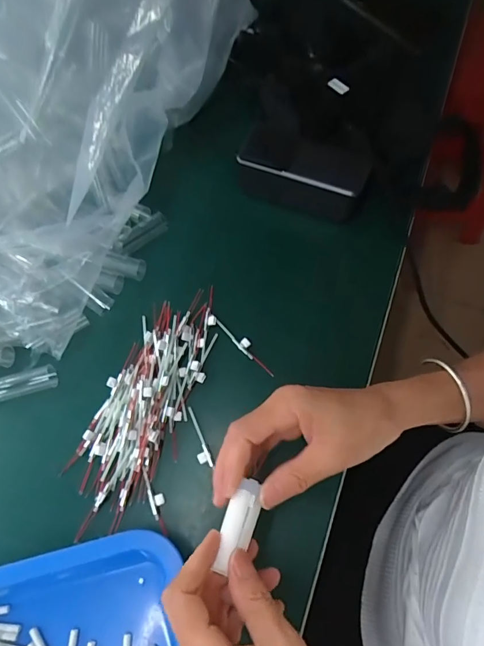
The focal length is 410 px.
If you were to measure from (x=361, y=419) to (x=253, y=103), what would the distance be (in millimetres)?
364

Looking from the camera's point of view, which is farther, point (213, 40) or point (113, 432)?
point (213, 40)

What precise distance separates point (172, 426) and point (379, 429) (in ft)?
0.581

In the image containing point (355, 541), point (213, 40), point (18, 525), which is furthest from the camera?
point (213, 40)

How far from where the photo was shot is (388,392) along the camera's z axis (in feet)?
0.965

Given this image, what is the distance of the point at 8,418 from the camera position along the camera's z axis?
14.71 inches

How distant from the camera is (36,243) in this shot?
0.408 metres

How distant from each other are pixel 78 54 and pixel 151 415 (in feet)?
1.248

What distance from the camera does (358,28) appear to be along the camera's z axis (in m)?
0.557

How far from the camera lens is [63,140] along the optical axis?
0.438 m

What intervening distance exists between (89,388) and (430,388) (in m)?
0.300

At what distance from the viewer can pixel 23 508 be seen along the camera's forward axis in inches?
14.10

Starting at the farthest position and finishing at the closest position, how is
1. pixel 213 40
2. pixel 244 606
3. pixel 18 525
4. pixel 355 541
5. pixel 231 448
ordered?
pixel 213 40 > pixel 355 541 > pixel 18 525 > pixel 231 448 > pixel 244 606

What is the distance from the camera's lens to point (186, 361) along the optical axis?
0.382 metres

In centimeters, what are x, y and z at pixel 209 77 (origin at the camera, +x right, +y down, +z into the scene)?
(-3.7, -27.9, 48.9)

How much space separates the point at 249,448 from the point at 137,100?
33.7cm

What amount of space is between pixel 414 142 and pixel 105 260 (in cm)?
36.1

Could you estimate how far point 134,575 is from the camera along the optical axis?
0.307 meters

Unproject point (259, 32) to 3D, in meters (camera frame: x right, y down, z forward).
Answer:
(0.019, -0.323, 0.480)

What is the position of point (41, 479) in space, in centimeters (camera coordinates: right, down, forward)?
(-18.4, 14.5, 36.7)

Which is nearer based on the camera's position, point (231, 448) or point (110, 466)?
point (231, 448)

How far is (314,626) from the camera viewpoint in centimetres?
42.1

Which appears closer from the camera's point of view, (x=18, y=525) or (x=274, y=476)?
(x=274, y=476)
